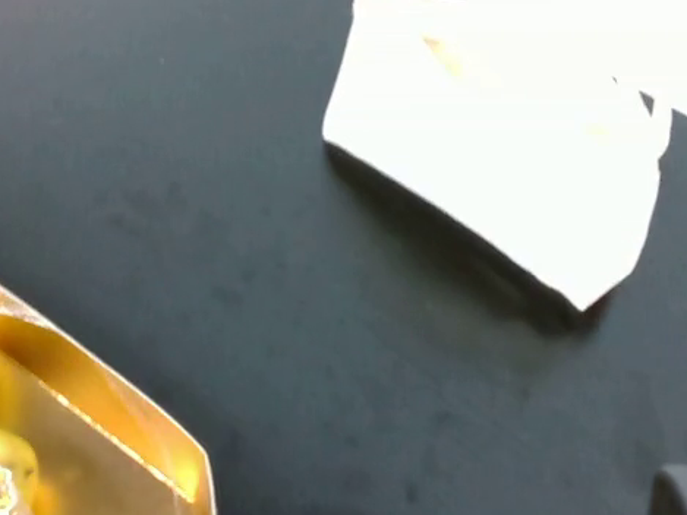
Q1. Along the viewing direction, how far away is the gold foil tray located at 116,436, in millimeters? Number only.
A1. 414

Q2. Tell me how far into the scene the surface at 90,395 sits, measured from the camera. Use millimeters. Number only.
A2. 417

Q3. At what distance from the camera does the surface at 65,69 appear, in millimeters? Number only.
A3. 572

